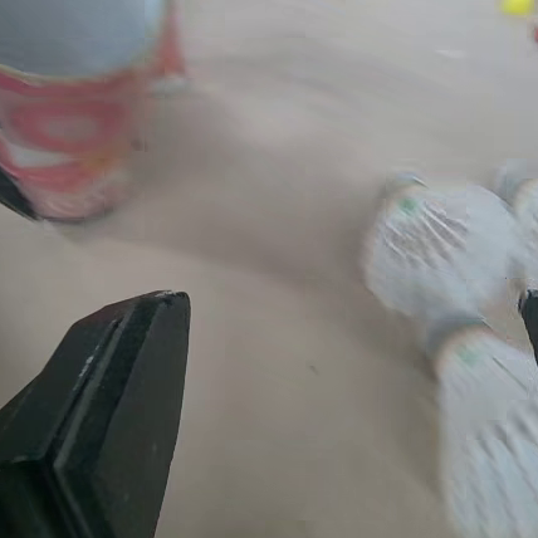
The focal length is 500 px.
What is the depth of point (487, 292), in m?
0.203
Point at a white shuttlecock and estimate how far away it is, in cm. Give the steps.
Location: (440, 249)
Edges: (372, 226), (510, 274)
Apparent size = sqrt((510 - 372)^2 + (274 - 226)^2) = 146 px
True size: about 6.4 cm
Depth = focal length * true size / apparent size = 500 * 6.4 / 146 = 21.9 cm
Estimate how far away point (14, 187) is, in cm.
21.9
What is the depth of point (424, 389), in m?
0.171
